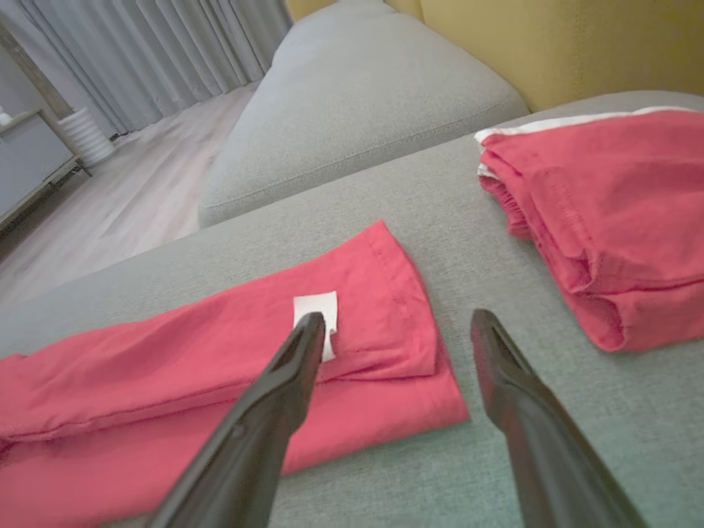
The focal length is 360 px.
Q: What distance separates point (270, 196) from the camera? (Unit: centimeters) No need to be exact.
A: 56 cm
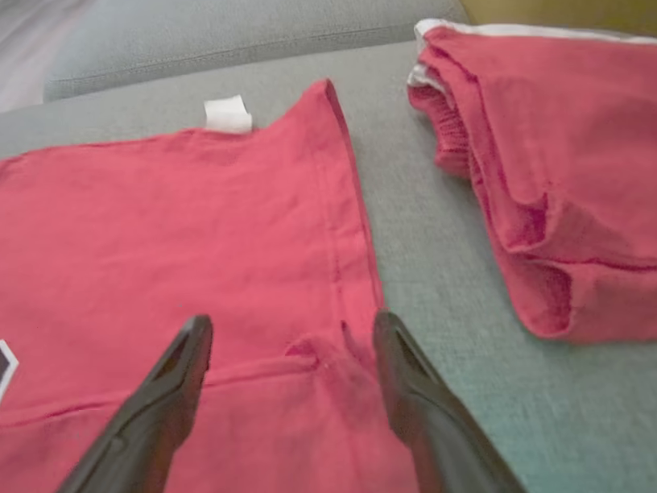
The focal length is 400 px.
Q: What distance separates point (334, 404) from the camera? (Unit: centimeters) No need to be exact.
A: 12 cm
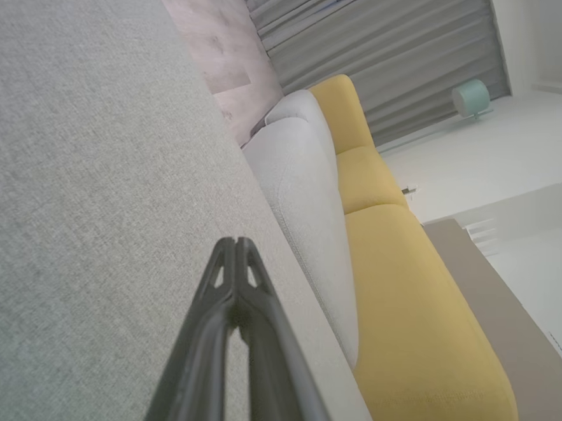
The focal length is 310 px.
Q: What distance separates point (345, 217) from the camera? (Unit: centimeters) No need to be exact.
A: 173 cm
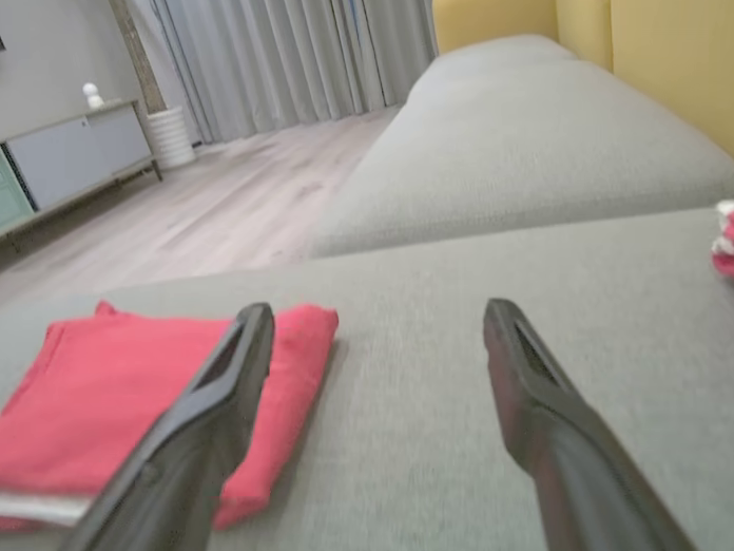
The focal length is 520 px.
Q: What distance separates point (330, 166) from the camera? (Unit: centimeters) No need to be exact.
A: 243 cm
